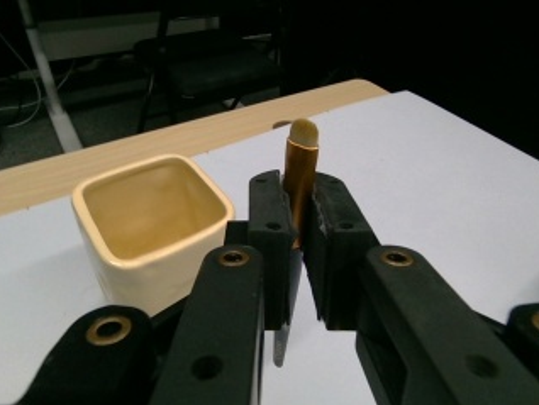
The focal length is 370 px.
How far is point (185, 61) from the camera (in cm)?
113.6
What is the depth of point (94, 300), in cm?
29.4
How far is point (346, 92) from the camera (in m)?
0.65
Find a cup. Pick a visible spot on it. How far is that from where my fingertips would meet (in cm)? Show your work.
Where the fingertips would meet: at (302, 210), depth ≈ 11.2 cm
Cup: at (148, 229), depth ≈ 28.5 cm
Ahead = object depth - fingertip depth = 28.5 - 11.2 = 17.3 cm
Right of the fingertips ≈ -10.4 cm
Down from the fingertips ≈ 1.8 cm
Total distance = √(ahead² + right² + down²) = √(17.3² + (-10.4)² + 1.8²) = 20.3 cm
